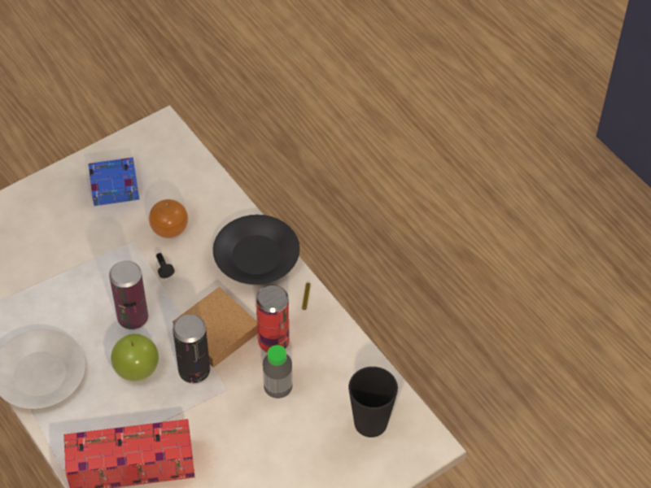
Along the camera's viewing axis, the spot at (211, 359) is two hundred forty-three centimetres out.
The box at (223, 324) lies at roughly two hundred forty-six centimetres from the camera.
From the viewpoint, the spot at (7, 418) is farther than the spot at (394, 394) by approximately eighty centimetres.
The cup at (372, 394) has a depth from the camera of two hundred thirty-seven centimetres.
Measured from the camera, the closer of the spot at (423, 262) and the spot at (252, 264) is the spot at (252, 264).
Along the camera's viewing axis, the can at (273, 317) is two hundred thirty-seven centimetres out.
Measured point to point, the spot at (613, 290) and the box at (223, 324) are one hundred nineteen centimetres apart.
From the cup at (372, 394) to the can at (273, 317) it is twenty centimetres.
